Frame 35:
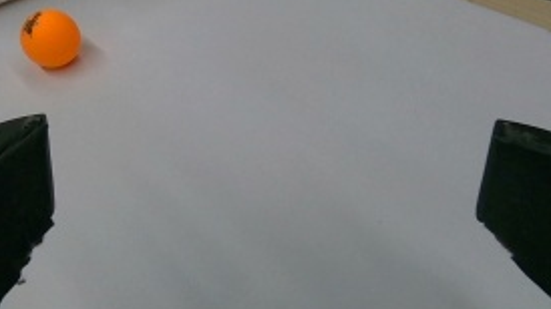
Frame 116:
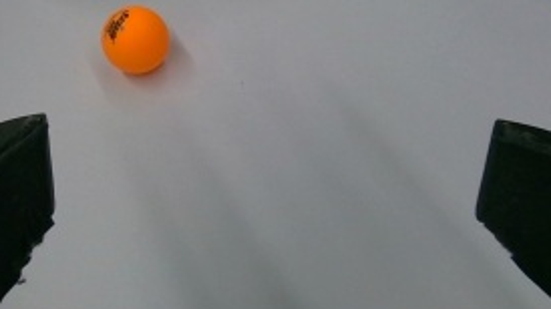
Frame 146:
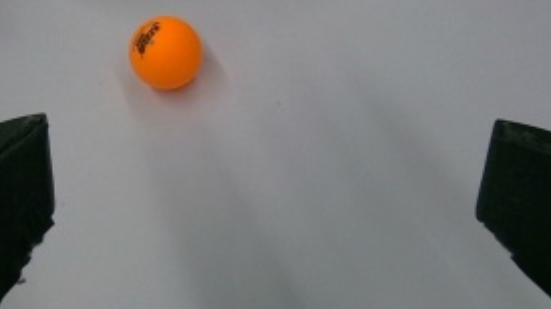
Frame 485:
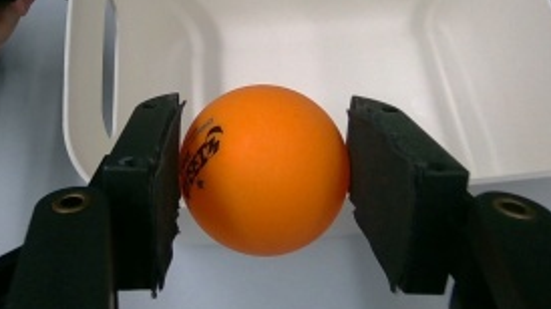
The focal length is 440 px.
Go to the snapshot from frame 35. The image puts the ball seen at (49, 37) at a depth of 29.2cm.
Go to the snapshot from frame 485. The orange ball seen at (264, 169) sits 8.0cm from the camera.
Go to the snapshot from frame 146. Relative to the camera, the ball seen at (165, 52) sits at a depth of 22.8cm.
